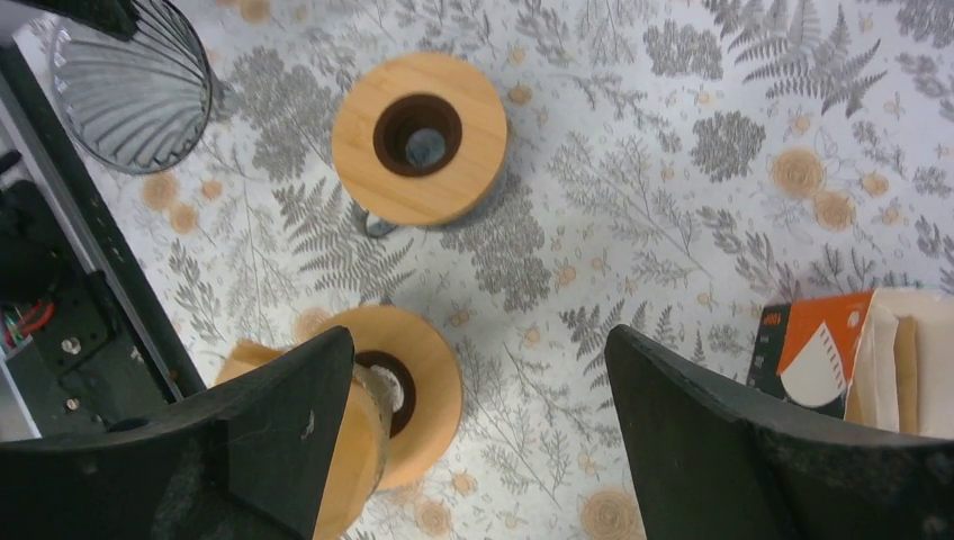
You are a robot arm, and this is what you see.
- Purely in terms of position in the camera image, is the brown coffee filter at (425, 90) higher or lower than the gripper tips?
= higher
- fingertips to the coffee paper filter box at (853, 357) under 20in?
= yes
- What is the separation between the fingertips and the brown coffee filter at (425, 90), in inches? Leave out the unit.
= 9.2
